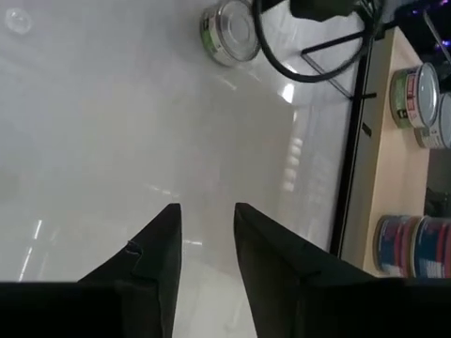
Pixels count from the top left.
### how much do we shift the wrist sideways to center the fingers on the silver-lidded tuna tin at (229, 38)
[mm] Use a full sentence.
Lining my fingers up with the silver-lidded tuna tin at (229, 38) takes a sideways move of 46 millimeters right.

### How far is the can at (413, 88) from the tool's pointing line, up or down, in the wrist camera image? [mm] Use a full sentence.
In the end effector frame, the vertical misalignment between the approach axis and the can at (413, 88) is 14 millimeters up.

### How far forward until the jaws are level with the can at (413, 88)? [mm] Use a full sentence.
In the gripper's forward direction, the gap from the tips to the can at (413, 88) measures 307 millimeters.

### How far must I translate sideways so my jaws align with the can at (413, 88)? [mm] Use a full sentence.
The lateral shift required before the jaws line up with the can at (413, 88) is 285 millimeters right.

### How far forward, along the gripper's axis, is the silver-lidded tuna tin at (229, 38) from the tips of the jaws? [mm] Use a full sentence.
To be level with the silver-lidded tuna tin at (229, 38), the gripper must still advance 333 millimeters.

### Which way in the onboard image, up or down, gets the tool pointing at the silver-lidded tuna tin at (229, 38)? Use a full sentence.
The gripper, to aim squarely at the silver-lidded tuna tin at (229, 38), must move in the image up.

